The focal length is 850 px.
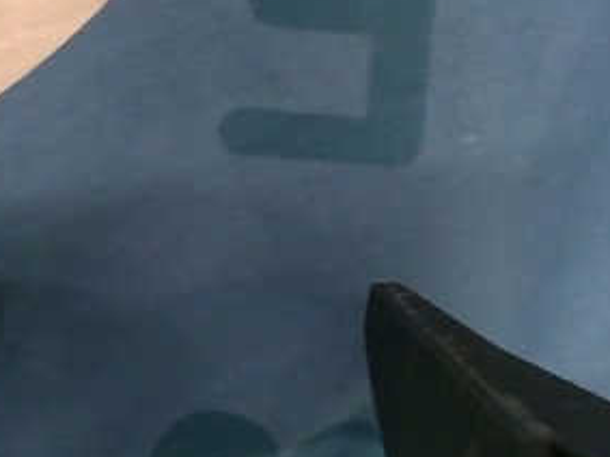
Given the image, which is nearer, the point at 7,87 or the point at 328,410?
the point at 7,87

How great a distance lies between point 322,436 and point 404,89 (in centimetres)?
7.0

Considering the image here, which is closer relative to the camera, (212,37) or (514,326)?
(212,37)

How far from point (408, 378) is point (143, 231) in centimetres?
5.4

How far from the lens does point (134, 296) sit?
0.497ft

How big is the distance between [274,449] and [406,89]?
0.244 ft

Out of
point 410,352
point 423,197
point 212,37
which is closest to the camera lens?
point 410,352

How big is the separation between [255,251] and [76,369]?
0.04 meters

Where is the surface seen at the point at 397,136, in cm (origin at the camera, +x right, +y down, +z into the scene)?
(1.7, -1.7, 16.1)

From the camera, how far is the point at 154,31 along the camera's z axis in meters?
0.14

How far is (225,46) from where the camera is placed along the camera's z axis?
0.15m

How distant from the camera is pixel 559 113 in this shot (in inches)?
6.76

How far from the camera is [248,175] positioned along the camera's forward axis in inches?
6.05

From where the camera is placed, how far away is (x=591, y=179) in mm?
178

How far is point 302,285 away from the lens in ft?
0.53

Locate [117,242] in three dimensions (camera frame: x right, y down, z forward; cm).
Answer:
(-3.4, 0.2, 14.8)

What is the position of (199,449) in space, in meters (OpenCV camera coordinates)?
(-0.021, 0.043, 0.163)

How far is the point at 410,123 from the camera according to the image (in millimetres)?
162

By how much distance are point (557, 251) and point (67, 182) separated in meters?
0.10

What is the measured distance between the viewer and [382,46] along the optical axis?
15.6 centimetres

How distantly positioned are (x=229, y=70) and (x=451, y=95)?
44 millimetres

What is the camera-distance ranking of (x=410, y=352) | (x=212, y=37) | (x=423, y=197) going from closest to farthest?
(x=410, y=352)
(x=212, y=37)
(x=423, y=197)

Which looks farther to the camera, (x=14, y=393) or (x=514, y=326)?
(x=514, y=326)
